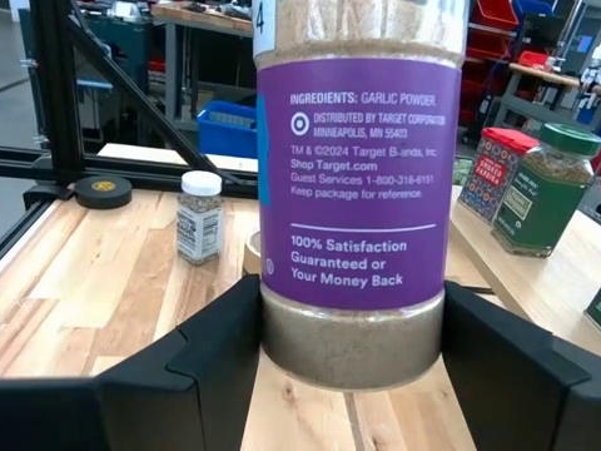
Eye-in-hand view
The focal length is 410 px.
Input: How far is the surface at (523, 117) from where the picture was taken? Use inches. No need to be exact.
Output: ~153 inches
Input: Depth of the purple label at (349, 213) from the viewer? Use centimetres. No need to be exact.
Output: ~8 centimetres
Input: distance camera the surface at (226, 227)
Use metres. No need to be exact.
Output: ~0.60 metres
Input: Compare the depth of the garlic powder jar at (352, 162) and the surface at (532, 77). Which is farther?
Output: The surface at (532, 77)
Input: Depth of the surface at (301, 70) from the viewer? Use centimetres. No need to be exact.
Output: ~8 centimetres
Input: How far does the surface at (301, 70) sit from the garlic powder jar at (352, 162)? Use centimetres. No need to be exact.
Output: ~2 centimetres
